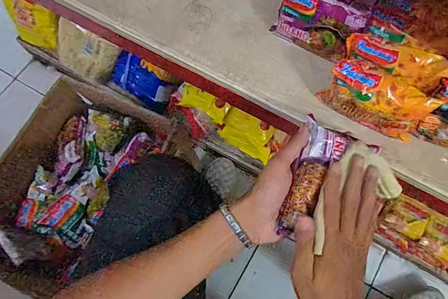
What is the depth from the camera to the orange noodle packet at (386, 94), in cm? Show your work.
Edge pixels: (332, 70), (423, 120)
Actual span across the line of sight ≈ 13.7 cm
Span in pixels = sqrt((423 - 332)^2 + (120 - 70)^2) = 104 px
Focal length ≈ 340 px
Depth = focal length * actual span / span in pixels = 340 * 13.7 / 104 = 44.8 cm
